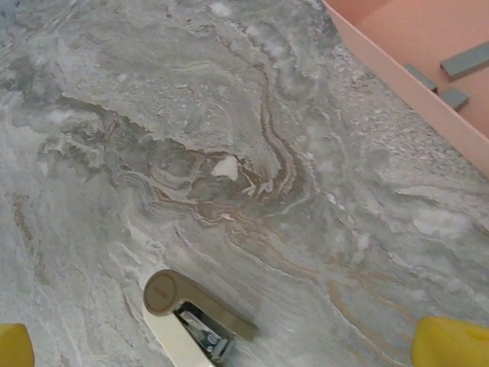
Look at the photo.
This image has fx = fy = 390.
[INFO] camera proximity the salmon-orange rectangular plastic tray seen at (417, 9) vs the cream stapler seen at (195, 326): The cream stapler
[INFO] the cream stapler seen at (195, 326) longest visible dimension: 5.4 cm
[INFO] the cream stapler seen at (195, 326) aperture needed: 3.7 cm
